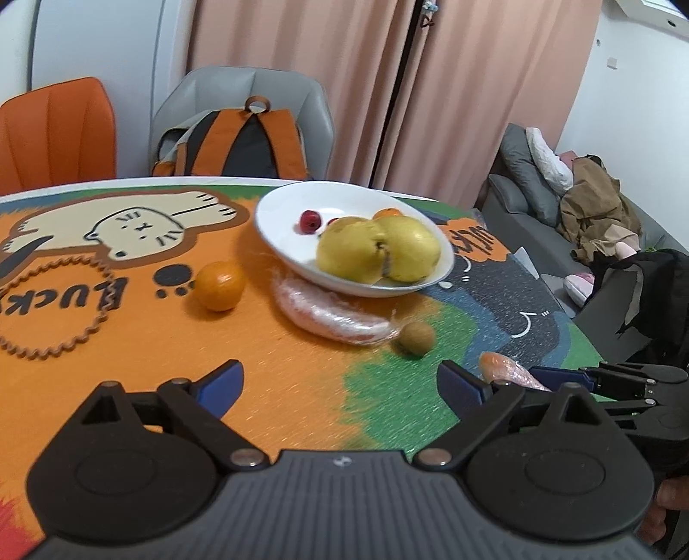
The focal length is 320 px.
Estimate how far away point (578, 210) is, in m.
1.579
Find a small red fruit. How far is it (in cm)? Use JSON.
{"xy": [309, 222], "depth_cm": 34.0}
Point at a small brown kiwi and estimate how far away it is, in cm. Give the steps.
Position in the image: (417, 337)
Edge pixels: (401, 330), (433, 346)
Apparent span = √((433 - 401)² + (346 - 330)²) = 36 px
Real span ≈ 2.9 cm
Distance = focal length × real span / apparent span = 320 × 2.9 / 36 = 25.8 cm
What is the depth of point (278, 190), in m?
0.346
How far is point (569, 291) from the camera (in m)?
0.971
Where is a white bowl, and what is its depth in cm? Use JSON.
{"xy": [278, 210], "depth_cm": 33.6}
